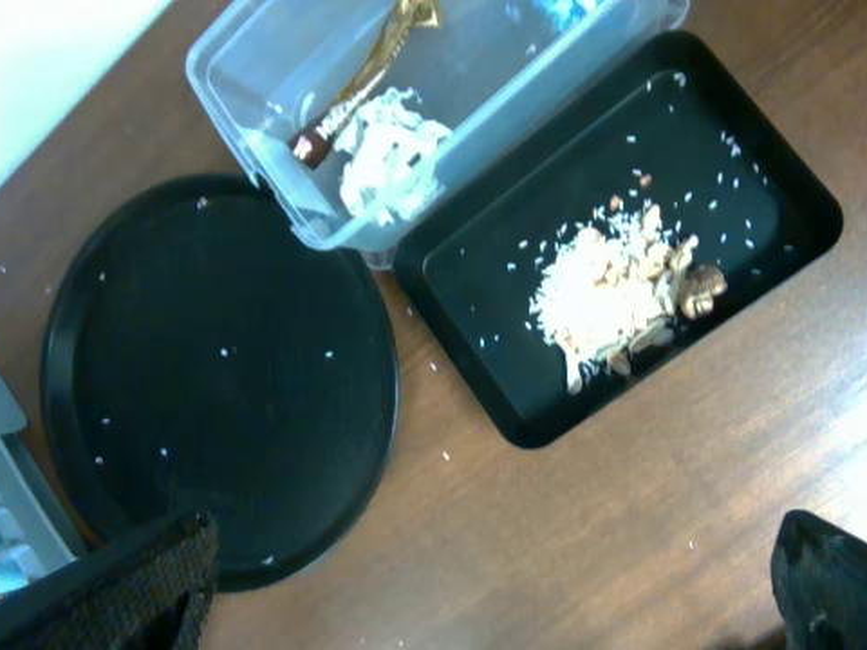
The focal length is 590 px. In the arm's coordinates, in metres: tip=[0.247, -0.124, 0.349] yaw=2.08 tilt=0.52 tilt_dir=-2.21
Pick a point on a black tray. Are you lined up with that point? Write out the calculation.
Black tray: pixel (571, 165)
Going straight down, the gripper lands at: (604, 390)
Error right in the image ≈ -0.024 m
Error up in the image ≈ 0.172 m
Image right, in the arm's axes = (cos(yaw), sin(yaw)) = (cos(2.08), sin(2.08)) = (-0.487, 0.873)
Image up, in the arm's axes = (-sin(yaw), cos(yaw)) = (-0.873, -0.487)
Move = error right × image right + error up × image up = -0.024 × (-0.487, 0.873) + 0.172 × (-0.873, -0.487) = (-0.138, -0.105) m
Goal = tip + move = (0.247, -0.124) + (-0.138, -0.105) = (0.109, -0.229) m
Distance to move = √((-0.138)² + (-0.105)²) = 0.173 m
Lined up (within 0.02 m)? 0.173 ≥ 0.02, so no
